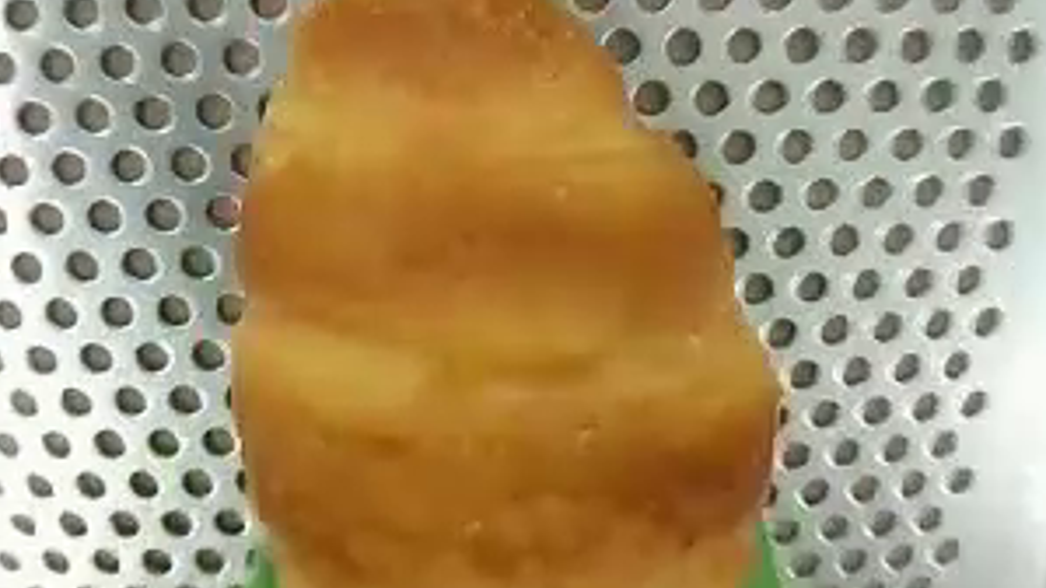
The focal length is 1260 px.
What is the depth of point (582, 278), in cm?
10.8
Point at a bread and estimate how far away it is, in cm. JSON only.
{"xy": [505, 386], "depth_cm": 10.6}
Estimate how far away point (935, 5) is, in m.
0.165
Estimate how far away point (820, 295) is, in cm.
17.7
